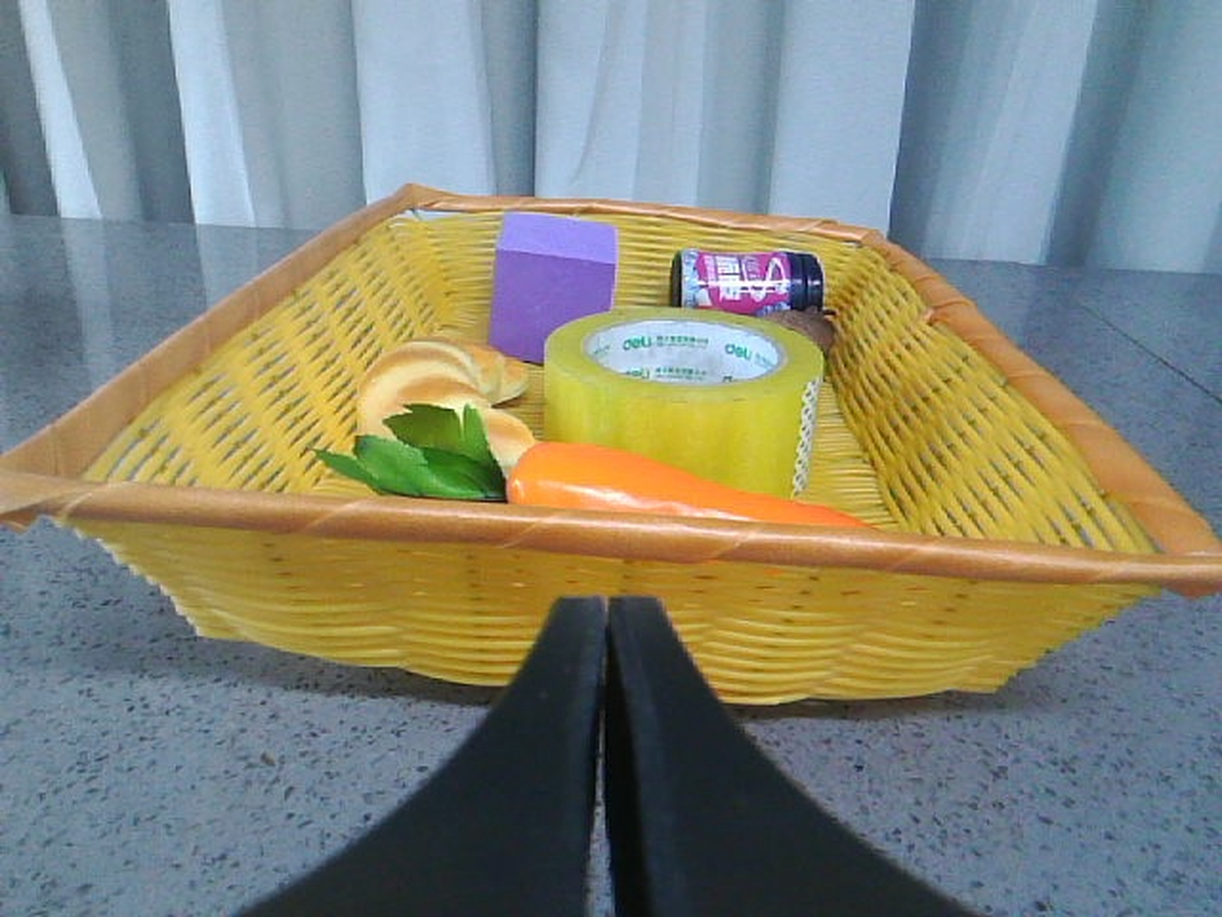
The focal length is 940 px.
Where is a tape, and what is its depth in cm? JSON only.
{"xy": [686, 400], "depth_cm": 31.7}
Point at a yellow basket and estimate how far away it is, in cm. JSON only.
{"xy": [463, 608], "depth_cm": 23.5}
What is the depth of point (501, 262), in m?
0.452
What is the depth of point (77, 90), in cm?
67.8
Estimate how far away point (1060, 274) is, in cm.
71.4
